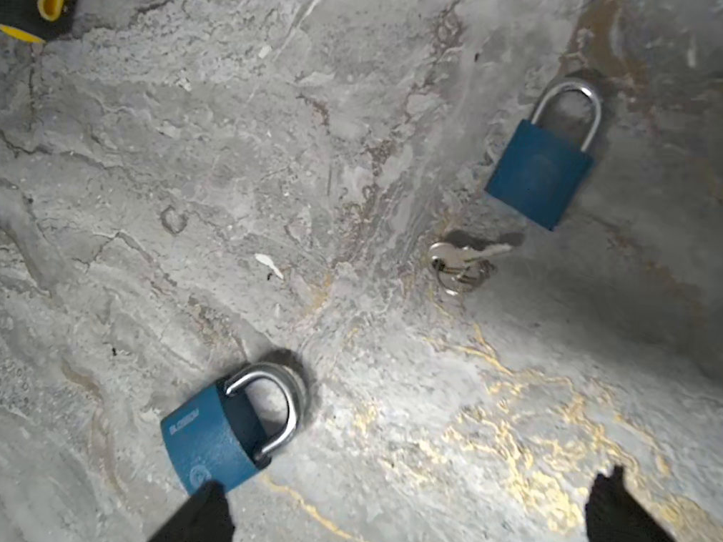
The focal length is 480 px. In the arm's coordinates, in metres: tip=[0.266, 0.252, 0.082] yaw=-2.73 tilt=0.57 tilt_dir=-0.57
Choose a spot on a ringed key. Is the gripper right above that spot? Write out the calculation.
Ringed key: at (464, 257)
Spot straight below the gripper: (478, 389)
Error right in the image ≈ -0.004 m
Error up in the image ≈ 0.042 m
Image right, in the arm's axes = (cos(yaw), sin(yaw)) = (cos(-2.73), sin(-2.73)) = (-0.916, -0.400)
Image up, in the arm's axes = (-sin(yaw), cos(yaw)) = (0.400, -0.916)
Move = error right × image right + error up × image up = -0.004 × (-0.916, -0.400) + 0.042 × (0.400, -0.916) = (0.020, -0.037) m
Target = tip + move = (0.266, 0.252) + (0.020, -0.037) = (0.286, 0.215) m
Length of the move = √(0.020² + (-0.037)²) = 0.042 m
Lined up (within 0.02 m)? 0.042 ≥ 0.02, so no
